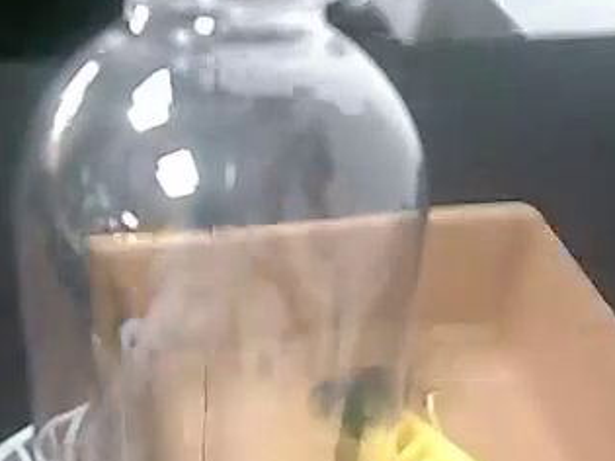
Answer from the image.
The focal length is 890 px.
The point at (475, 83) has a depth from the camera of 54.4 centimetres.
Depth comparison of the bottle at pixel (227, 338) and the point at (578, 336): the farther is the point at (578, 336).
The photo places the point at (2, 208) at a depth of 39.4 centimetres.
